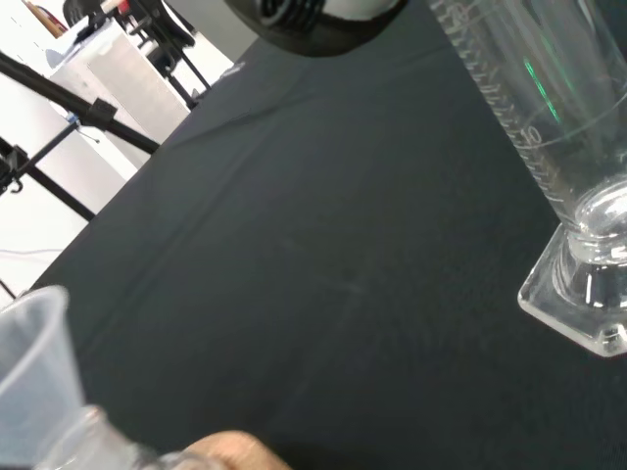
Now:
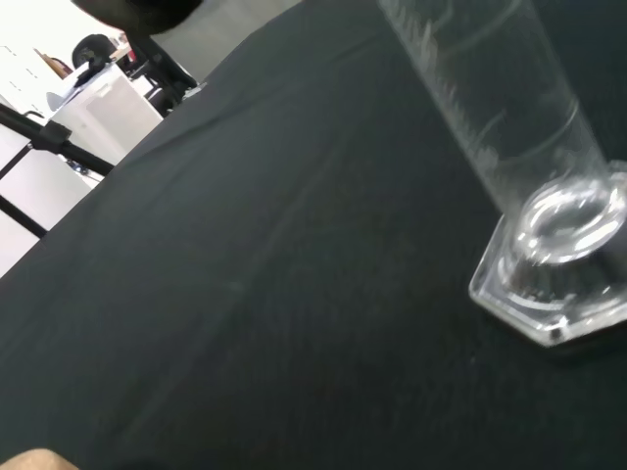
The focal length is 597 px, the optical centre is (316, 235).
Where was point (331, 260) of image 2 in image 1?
[449, 271]
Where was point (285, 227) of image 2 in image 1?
[390, 233]
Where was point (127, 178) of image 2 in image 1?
[181, 158]
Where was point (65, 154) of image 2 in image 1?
[111, 130]
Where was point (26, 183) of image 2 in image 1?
[28, 141]
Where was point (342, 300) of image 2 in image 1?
[470, 308]
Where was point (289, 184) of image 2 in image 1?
[381, 190]
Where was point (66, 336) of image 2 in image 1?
[172, 317]
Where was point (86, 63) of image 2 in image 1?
[85, 19]
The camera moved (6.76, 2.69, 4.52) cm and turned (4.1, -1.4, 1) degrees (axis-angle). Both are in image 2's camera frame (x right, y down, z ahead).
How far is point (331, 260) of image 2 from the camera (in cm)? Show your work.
Same point in image 1: (449, 271)
Lens distortion: small
With the camera's turn undone = (449, 271) rotated by (-4.1, 1.4, -1) degrees = (466, 312)
Parallax in x = 466 - 331 = 135 px
Pixels from centre = 466 - 316 = 150 px
Depth = (focal length * move right - pixels from centre * move ahead) / parallax = (597 * 6.76 - 150 * 4.52) / 135 = (4035.72 - 678) / 135 = 3357.72 / 135 = 24.9 cm
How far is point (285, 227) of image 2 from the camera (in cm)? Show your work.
Same point in image 1: (390, 233)
Lens distortion: small
With the camera's turn undone = (390, 233) rotated by (-4.1, 1.4, -1) degrees = (405, 274)
Parallax in x = 405 - 285 = 120 px
Pixels from centre = 405 - 316 = 89 px
Depth = (focal length * move right - pixels from centre * move ahead) / parallax = (597 * 6.76 - 89 * 4.52) / 120 = (4035.72 - 402.28) / 120 = 3633.44 / 120 = 30.3 cm
